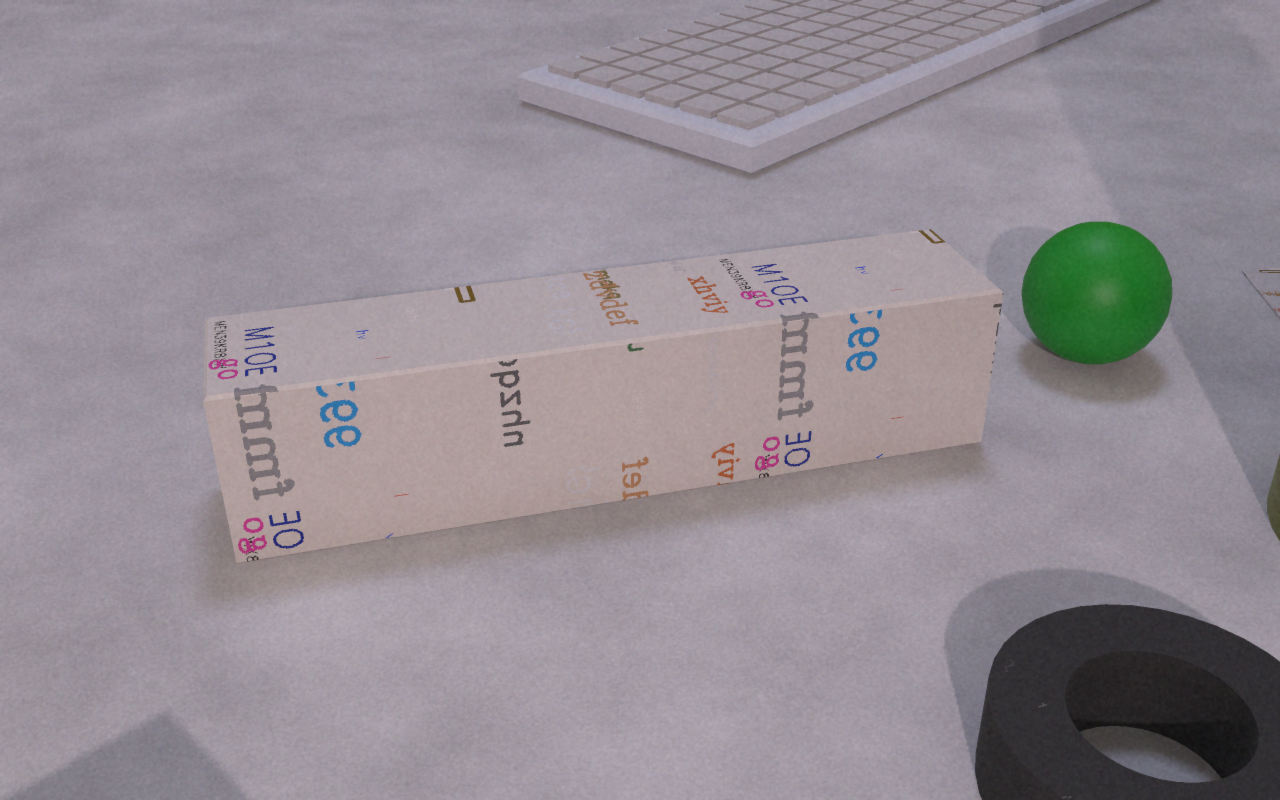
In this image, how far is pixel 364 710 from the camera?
0.851 feet

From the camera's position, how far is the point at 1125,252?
0.352 m

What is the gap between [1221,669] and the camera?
24.0cm

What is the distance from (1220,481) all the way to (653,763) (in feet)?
0.549

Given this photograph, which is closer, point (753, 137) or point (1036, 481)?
point (1036, 481)

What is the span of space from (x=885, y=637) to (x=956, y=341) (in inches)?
3.23

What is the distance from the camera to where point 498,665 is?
0.270 metres

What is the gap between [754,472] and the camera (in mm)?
325

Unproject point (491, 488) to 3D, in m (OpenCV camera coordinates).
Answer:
(-0.034, 0.021, 0.307)

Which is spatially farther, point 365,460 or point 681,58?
point 681,58

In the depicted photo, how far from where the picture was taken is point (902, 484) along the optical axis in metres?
0.325

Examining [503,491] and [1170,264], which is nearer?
[503,491]

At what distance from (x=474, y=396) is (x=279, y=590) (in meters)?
0.060

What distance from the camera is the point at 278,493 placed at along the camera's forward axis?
29.2 centimetres

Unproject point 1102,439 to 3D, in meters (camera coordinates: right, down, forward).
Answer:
(0.119, 0.010, 0.341)

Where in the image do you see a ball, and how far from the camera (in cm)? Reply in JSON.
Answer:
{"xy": [1097, 292], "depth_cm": 35.0}

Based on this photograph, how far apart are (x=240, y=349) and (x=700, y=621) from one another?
4.65 inches

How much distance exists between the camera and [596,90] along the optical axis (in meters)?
0.547
